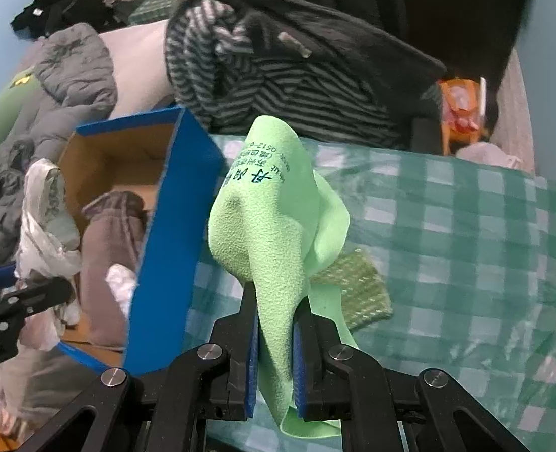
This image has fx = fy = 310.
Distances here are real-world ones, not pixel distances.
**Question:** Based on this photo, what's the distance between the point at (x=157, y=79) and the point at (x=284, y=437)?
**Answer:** 1.126 metres

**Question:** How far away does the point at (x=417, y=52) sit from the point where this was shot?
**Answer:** 0.380 metres

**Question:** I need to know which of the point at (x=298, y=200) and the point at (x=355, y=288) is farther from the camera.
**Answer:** the point at (x=355, y=288)

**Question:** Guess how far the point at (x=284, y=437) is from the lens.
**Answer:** 0.283 metres

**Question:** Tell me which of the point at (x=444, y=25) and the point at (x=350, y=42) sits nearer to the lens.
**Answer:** the point at (x=350, y=42)

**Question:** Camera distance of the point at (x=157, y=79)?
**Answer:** 0.983 metres

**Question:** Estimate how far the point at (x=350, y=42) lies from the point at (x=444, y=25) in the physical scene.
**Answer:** 0.660 metres

